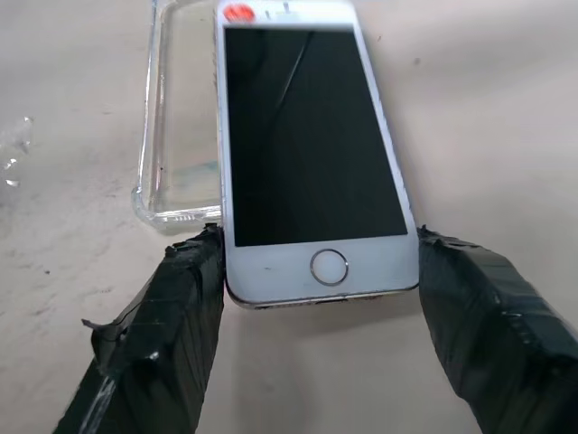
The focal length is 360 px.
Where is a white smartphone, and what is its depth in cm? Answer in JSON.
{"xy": [320, 226], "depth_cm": 10.4}
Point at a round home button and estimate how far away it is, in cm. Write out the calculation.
Location: (330, 267)
Endpoints: (311, 267), (348, 267)
Apparent size = 348 − 311 = 37 px
Real size ≈ 1.0 cm
Depth = focal length × real size ÷ apparent size = 360 × 1.0 ÷ 37 = 9.7 cm
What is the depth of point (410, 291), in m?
0.107
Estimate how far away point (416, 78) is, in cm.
13.7
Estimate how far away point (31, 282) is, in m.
0.130
